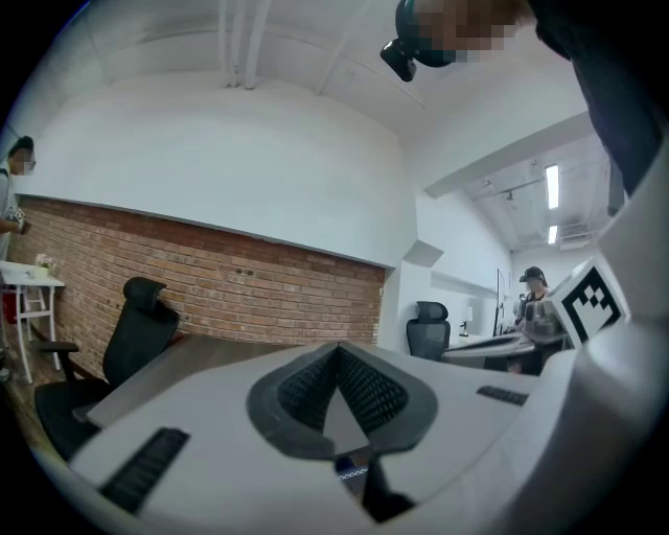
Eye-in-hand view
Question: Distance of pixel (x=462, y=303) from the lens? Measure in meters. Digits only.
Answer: 1.923

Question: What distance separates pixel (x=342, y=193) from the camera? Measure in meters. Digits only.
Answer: 1.082

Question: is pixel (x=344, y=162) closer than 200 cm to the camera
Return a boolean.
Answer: True

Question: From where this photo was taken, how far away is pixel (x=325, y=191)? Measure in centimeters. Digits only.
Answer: 103.0

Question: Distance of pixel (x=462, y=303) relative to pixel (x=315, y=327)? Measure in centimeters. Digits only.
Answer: 219.6

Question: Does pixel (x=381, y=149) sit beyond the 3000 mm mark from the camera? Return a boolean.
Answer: False

